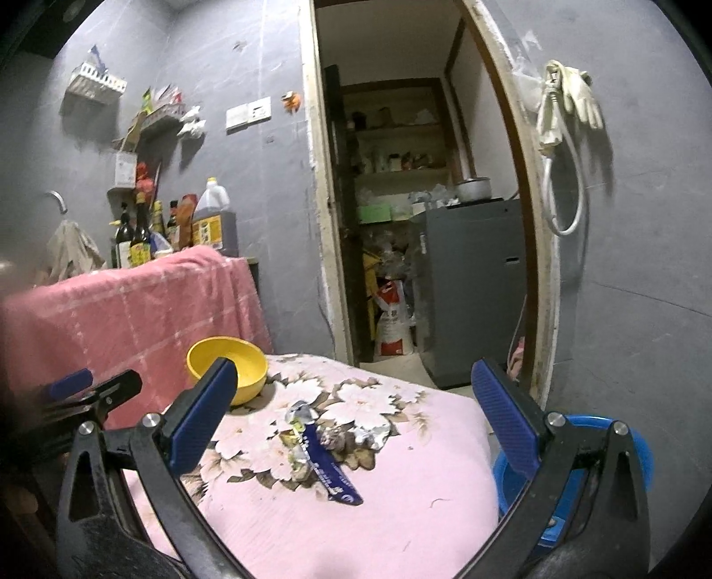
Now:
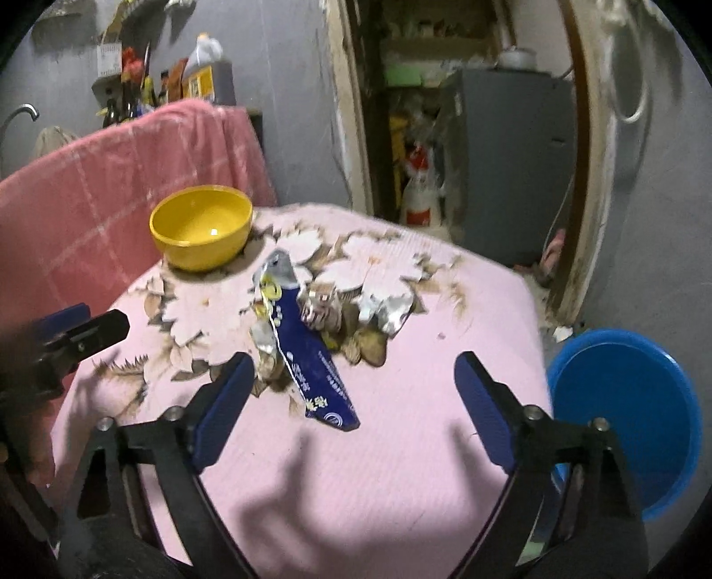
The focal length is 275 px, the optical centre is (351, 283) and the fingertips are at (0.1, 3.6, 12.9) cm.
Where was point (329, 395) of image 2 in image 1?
[342, 486]
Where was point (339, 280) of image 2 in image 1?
[338, 417]
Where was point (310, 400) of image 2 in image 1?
[332, 488]
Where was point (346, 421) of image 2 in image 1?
[355, 499]
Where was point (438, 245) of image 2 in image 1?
[406, 385]
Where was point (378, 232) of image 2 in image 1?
[362, 381]
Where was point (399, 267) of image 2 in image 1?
[379, 406]
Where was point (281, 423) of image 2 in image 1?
[312, 504]
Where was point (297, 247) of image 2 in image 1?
[303, 392]
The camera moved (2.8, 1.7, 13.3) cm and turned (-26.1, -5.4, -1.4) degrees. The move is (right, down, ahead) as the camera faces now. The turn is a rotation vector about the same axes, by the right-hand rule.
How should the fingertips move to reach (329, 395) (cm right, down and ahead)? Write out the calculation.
Same point in image 1: (342, 486)
Lens distortion: too large to triangulate
Depth: about 17.2 cm
Right of the camera: about -1.5 cm
Down from the camera: about 7.5 cm
From the fingertips = (right, down, depth) - fingertips = (-1.5, 7.5, 17.2) - (0.1, 3.6, 12.9) = (-1.6, 3.9, 4.3) cm
Between the fingers? no
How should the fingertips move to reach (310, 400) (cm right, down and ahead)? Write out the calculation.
Same point in image 1: (332, 488)
Lens distortion: too large to triangulate
Depth: about 16.1 cm
Right of the camera: about -2.6 cm
Down from the camera: about 7.4 cm
From the fingertips = (right, down, depth) - fingertips = (-2.6, 7.4, 16.1) - (0.1, 3.6, 12.9) = (-2.7, 3.8, 3.2) cm
Between the fingers? no
